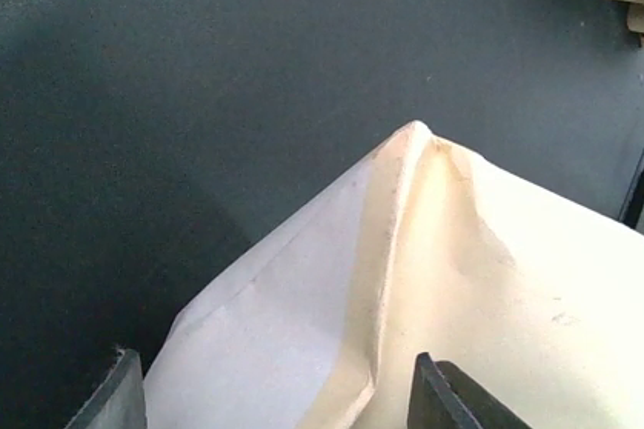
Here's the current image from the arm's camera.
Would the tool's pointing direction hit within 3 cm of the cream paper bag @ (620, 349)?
nope
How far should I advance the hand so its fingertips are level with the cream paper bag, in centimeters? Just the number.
0.6
